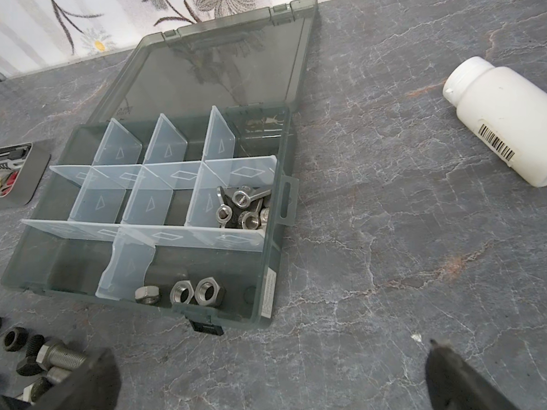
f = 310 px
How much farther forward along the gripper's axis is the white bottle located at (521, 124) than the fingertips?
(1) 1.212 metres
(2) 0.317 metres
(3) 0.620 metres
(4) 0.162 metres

4

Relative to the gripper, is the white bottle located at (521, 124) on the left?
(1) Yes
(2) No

2

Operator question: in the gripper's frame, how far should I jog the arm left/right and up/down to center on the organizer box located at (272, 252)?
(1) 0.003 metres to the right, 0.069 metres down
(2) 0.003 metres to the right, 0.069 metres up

1

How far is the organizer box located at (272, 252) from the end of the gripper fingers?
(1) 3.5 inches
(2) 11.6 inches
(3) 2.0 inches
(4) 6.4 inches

4

